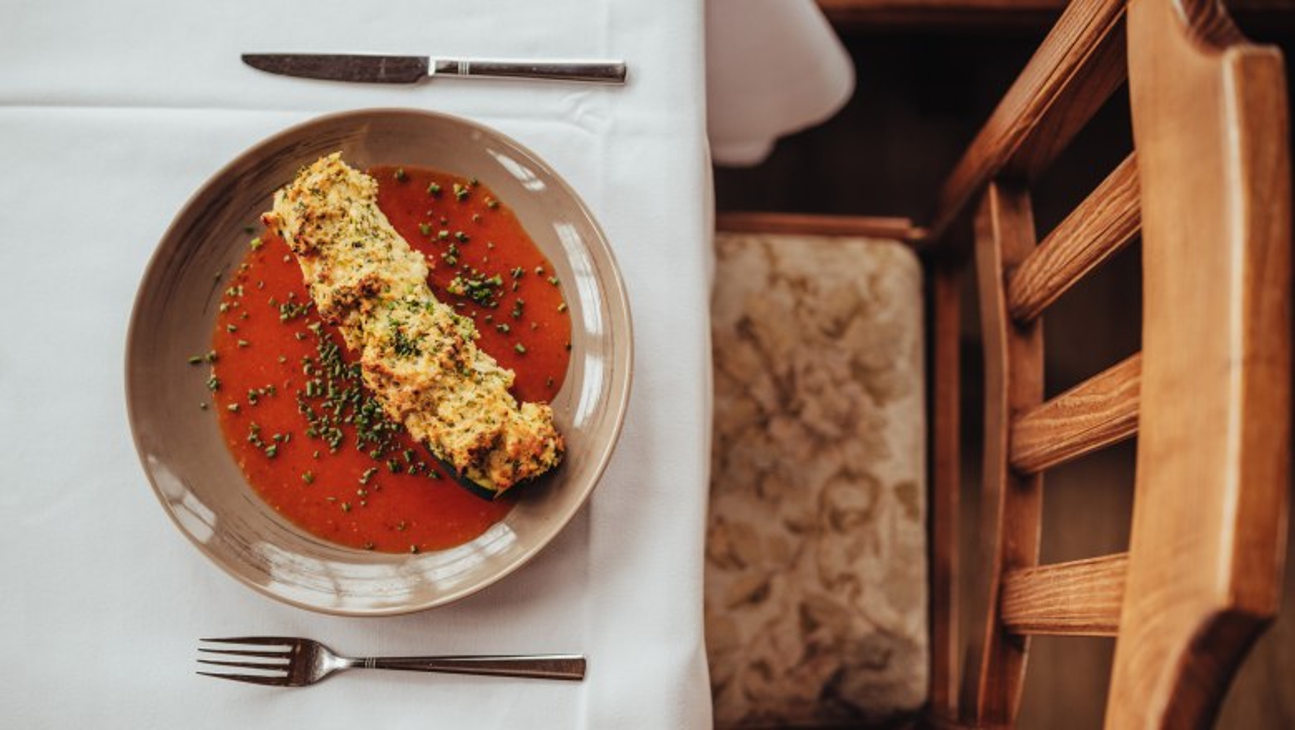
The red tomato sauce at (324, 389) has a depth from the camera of 61.3 cm.
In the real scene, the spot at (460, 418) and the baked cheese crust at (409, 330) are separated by 5.3 cm, point to point.
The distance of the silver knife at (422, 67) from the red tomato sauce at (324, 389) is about 18.8 cm.
